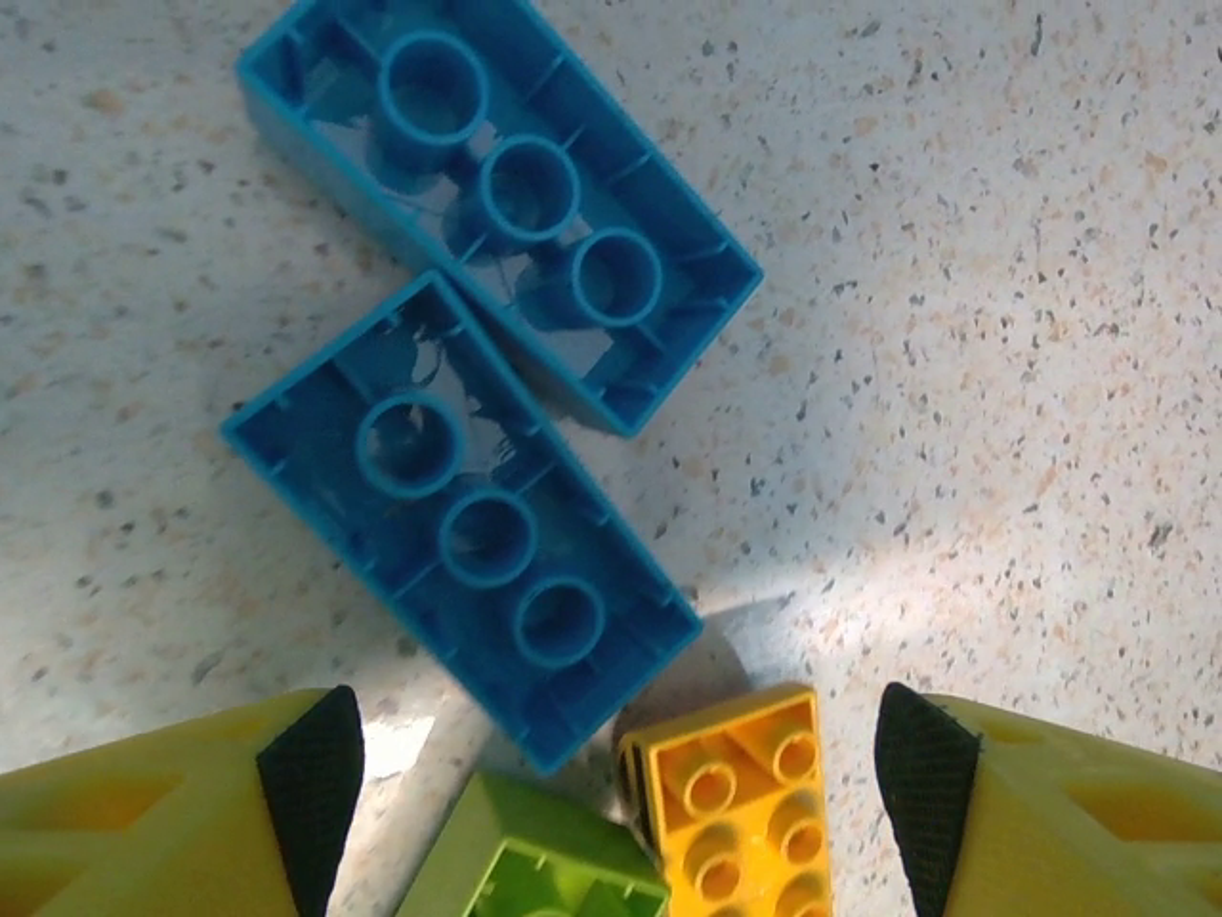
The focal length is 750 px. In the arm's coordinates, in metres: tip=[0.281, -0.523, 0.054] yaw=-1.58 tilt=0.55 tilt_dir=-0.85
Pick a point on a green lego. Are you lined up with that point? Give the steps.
Green lego: at (520, 851)
Spot straight below the gripper: (579, 686)
Offset right in the image ≈ -0.010 m
Offset up in the image ≈ -0.022 m
Image right, in the arm's axes = (cos(yaw), sin(yaw)) = (cos(-1.58), sin(-1.58)) = (-0.009, -1.000)
Image up, in the arm's axes = (-sin(yaw), cos(yaw)) = (1.000, -0.009)
Move = offset right × image right + offset up × image up = -0.010 × (-0.009, -1.000) + (-0.022) × (1.000, -0.009) = (-0.022, 0.010) m
Goal = tip + move = (0.281, -0.523) + (-0.022, 0.010) = (0.259, -0.513) m
Distance to move = √((-0.022)² + 0.010²) = 0.024 m
Lined up (within 0.02 m)? 0.024 ≥ 0.02, so no
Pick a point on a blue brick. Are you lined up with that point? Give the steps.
Blue brick: at (451, 123)
Spot straight below the gripper: (579, 686)
Offset right in the image ≈ -0.016 m
Offset up in the image ≈ 0.077 m
Image right, in the arm's axes = (cos(yaw), sin(yaw)) = (cos(-1.58), sin(-1.58)) = (-0.009, -1.000)
Image up, in the arm's axes = (-sin(yaw), cos(yaw)) = (1.000, -0.009)
Move = offset right × image right + offset up × image up = -0.016 × (-0.009, -1.000) + 0.077 × (1.000, -0.009) = (0.077, 0.015) m
Goal = tip + move = (0.281, -0.523) + (0.077, 0.015) = (0.358, -0.508) m
Distance to move = √(0.077² + 0.015²) = 0.078 m
Lined up (within 0.02 m)? 0.078 ≥ 0.02, so no
